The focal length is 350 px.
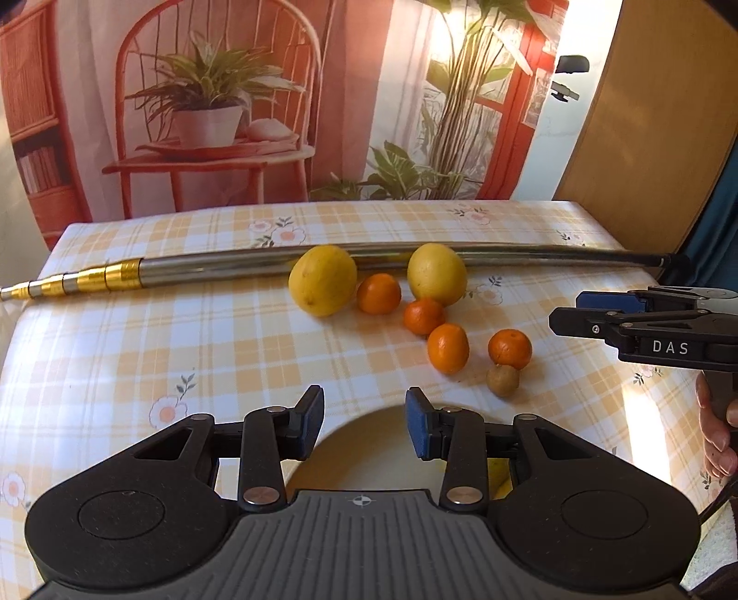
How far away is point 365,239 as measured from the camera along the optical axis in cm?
38.7

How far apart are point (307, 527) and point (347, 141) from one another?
2.338 feet

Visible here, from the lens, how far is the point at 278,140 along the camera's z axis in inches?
24.13

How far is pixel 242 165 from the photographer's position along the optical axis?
2.076 feet

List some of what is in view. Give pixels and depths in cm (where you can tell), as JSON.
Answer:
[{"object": "yellow fruit", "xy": [500, 480]}, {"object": "long metal telescopic pole", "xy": [221, 271], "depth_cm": 29.9}, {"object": "wooden panel", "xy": [654, 116]}, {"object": "yellow plate", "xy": [359, 445], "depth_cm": 20.8}, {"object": "small brown kiwi", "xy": [502, 380], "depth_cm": 25.3}]

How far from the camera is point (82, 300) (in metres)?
0.267

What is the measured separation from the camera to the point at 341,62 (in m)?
0.514

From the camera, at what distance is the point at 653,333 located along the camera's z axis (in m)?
0.124

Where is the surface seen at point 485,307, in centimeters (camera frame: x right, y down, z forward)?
(12.5, -0.5, 33.6)

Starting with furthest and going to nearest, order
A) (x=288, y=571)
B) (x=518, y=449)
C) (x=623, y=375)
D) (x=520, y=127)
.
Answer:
1. (x=520, y=127)
2. (x=623, y=375)
3. (x=518, y=449)
4. (x=288, y=571)

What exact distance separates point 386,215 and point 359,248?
12.9 cm

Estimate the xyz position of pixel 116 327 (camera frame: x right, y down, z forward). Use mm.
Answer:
(-223, 14, 256)

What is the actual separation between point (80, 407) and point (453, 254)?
0.349 meters

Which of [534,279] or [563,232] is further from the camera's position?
[563,232]

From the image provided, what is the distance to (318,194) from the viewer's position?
28.68 inches

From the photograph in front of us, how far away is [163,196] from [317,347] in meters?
0.606

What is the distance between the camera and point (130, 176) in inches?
22.66

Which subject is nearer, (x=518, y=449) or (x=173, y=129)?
(x=518, y=449)
